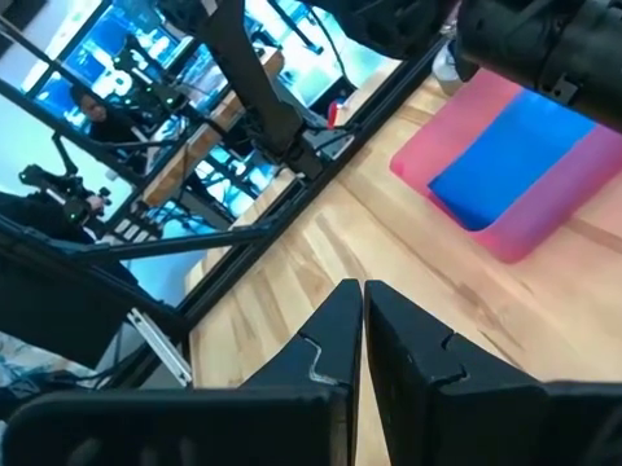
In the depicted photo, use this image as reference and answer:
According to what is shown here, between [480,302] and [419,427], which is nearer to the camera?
[419,427]

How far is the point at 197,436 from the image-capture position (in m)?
0.036

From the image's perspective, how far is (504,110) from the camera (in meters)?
0.496

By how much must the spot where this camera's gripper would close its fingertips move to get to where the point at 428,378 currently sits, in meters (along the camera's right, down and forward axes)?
(0.001, 0.002, -0.048)

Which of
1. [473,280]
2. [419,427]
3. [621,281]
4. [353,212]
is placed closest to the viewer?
[419,427]

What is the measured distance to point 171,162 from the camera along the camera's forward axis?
1661 mm

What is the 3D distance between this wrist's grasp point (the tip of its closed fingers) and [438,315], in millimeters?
322

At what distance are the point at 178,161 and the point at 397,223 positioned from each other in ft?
4.316

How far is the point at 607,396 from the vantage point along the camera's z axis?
34 millimetres

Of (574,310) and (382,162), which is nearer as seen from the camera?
(574,310)

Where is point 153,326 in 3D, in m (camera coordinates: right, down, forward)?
(-0.259, 0.155, 0.708)

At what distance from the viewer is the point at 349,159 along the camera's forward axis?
700 millimetres

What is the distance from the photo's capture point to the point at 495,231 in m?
0.368

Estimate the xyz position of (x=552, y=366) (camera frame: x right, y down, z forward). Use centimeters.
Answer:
(18.2, 10.1, 30.6)

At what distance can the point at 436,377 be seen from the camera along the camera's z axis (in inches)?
2.34

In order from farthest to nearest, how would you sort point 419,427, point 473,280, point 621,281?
point 473,280, point 621,281, point 419,427

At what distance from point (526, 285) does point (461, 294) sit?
0.061 meters

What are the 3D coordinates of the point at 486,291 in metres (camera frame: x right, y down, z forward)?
(0.162, 0.054, 0.381)

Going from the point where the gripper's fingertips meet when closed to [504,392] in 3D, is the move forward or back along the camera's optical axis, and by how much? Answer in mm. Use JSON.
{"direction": "back", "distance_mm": 68}

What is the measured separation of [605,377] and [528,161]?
23.3 cm

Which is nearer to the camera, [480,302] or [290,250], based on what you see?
[480,302]

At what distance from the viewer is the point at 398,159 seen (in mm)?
589

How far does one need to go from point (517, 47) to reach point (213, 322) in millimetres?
628

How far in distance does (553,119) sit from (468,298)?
21.9 cm

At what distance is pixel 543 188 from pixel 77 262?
629 mm

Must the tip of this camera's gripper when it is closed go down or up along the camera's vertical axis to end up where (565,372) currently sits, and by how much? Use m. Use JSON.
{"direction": "down", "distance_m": 0.084}

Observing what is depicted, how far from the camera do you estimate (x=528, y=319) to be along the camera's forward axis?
34.0cm
